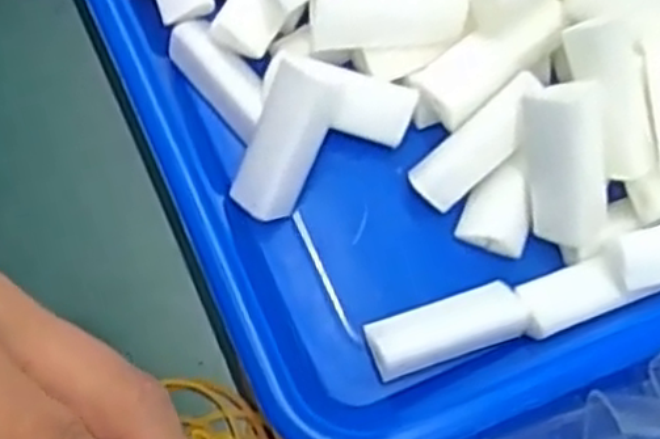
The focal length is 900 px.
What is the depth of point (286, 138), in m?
0.27
